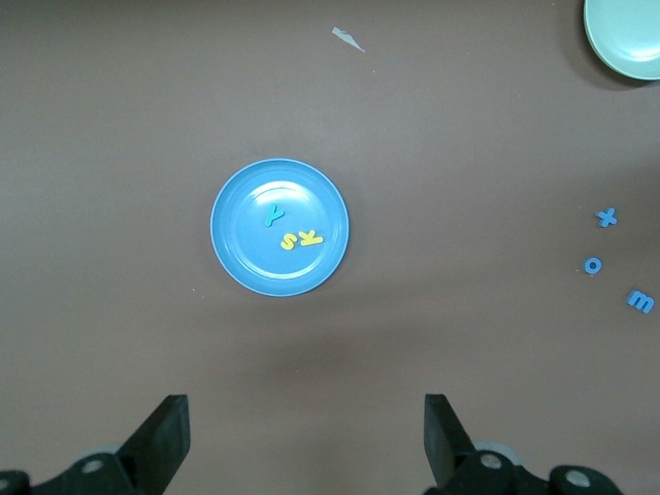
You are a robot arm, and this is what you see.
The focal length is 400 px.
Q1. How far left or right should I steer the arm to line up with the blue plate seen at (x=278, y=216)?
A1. 2.7 inches to the left

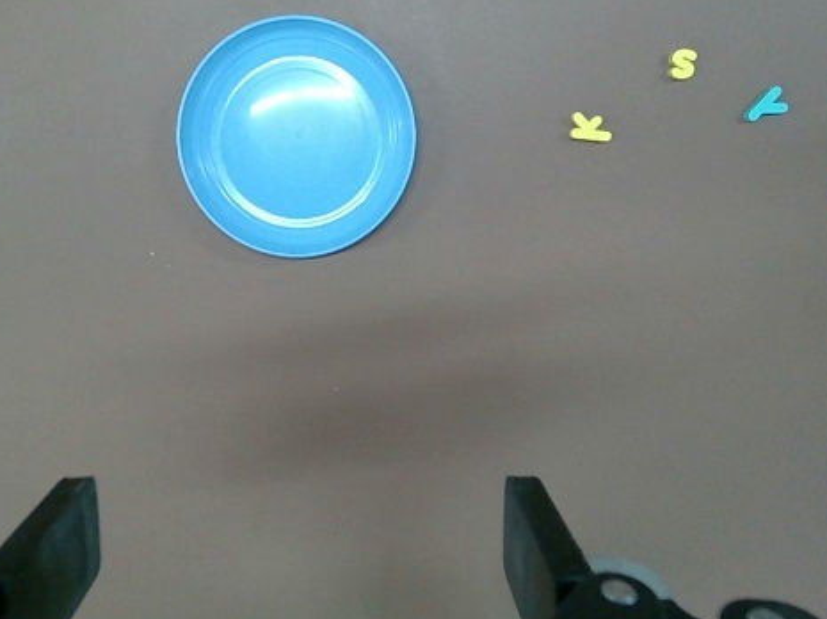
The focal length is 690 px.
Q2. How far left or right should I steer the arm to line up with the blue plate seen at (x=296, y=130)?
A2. 1.3 inches to the left

